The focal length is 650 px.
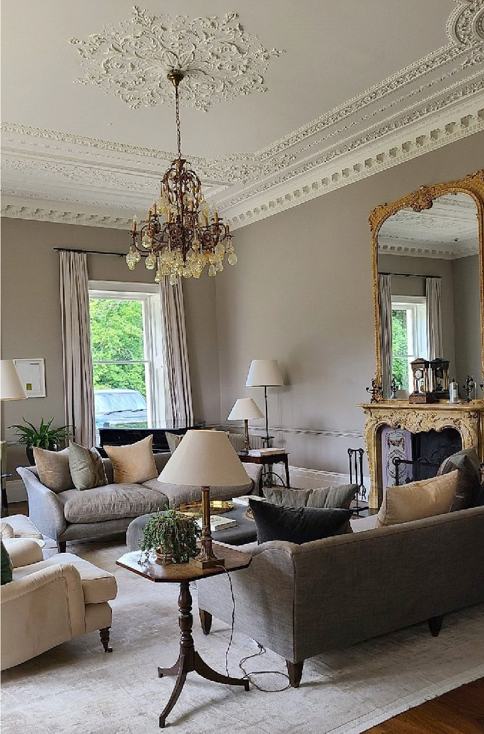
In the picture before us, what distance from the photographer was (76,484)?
18.6 ft

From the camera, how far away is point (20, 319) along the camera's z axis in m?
7.86

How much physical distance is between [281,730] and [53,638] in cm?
126

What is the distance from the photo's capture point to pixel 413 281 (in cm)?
632

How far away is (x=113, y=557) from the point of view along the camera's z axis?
17.0ft

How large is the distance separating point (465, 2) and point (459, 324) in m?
2.66

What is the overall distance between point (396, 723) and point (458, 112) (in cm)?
484

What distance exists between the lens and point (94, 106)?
211 inches

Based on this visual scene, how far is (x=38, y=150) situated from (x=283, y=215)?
3008mm

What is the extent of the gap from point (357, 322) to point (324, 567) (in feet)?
14.0

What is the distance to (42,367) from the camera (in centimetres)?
796

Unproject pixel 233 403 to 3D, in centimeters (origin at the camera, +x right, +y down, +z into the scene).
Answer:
(-12, 50, 900)

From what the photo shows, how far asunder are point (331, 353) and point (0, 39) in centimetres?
446

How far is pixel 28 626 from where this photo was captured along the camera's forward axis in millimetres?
3139

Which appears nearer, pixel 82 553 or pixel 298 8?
pixel 298 8

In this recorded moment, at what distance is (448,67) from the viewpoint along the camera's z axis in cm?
495

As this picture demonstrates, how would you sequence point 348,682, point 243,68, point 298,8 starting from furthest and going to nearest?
point 243,68
point 298,8
point 348,682

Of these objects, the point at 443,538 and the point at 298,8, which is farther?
the point at 298,8

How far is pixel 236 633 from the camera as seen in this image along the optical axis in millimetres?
3561

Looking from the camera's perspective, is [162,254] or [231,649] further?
[162,254]

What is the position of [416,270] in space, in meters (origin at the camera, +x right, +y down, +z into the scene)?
(1.69, -0.93, 6.29)

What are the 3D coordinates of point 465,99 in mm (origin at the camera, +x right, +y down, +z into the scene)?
(1868, -2231, 5434)

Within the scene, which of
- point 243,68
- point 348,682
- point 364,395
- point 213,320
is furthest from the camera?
point 213,320
